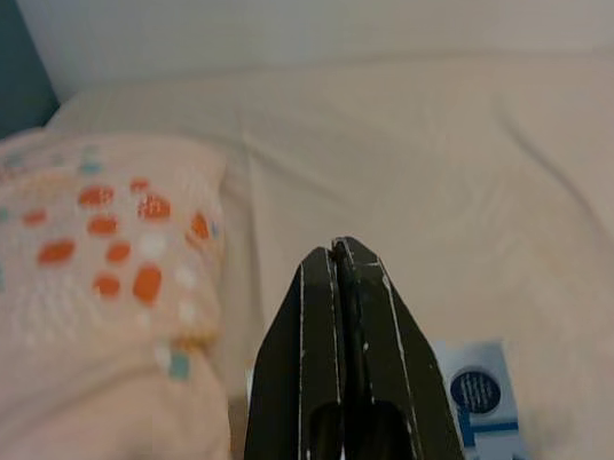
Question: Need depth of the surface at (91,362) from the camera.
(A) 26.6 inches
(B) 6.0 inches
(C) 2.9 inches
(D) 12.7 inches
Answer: D

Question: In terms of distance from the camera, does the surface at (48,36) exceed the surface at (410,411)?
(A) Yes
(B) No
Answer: A

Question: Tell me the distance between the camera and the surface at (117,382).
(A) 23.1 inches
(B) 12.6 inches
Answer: B

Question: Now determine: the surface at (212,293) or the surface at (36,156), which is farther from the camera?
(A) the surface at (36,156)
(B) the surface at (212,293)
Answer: A

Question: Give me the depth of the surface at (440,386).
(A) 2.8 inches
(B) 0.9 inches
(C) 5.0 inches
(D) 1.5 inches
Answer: A

